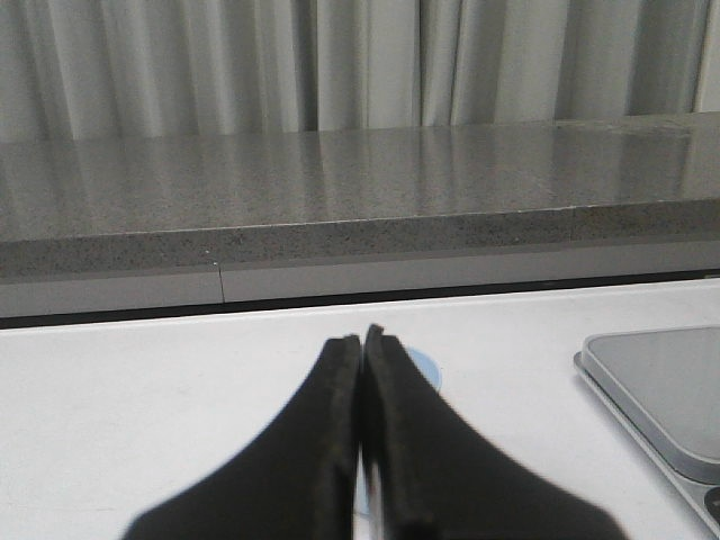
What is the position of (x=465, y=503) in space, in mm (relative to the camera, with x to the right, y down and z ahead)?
(12, 29, 62)

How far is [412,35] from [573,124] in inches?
14.32

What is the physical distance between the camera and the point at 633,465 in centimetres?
36.5

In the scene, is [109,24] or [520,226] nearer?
[520,226]

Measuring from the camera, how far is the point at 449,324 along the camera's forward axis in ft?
1.809

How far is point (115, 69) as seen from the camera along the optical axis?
3.601 ft

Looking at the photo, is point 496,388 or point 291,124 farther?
point 291,124

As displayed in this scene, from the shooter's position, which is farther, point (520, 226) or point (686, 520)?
point (520, 226)

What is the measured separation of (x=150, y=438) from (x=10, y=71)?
959 mm

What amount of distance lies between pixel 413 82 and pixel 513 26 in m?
0.245

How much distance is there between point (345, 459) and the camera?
0.259 ft

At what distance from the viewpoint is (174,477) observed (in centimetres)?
37.3

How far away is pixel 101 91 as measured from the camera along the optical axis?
1105 millimetres

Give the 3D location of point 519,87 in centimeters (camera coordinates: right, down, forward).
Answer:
(33.9, -33.9, 119.0)

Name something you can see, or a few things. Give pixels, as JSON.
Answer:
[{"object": "cup", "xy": [426, 367]}]

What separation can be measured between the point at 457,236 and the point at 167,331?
31.3 centimetres

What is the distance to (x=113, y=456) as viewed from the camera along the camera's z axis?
395 millimetres

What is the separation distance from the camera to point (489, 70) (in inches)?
46.25
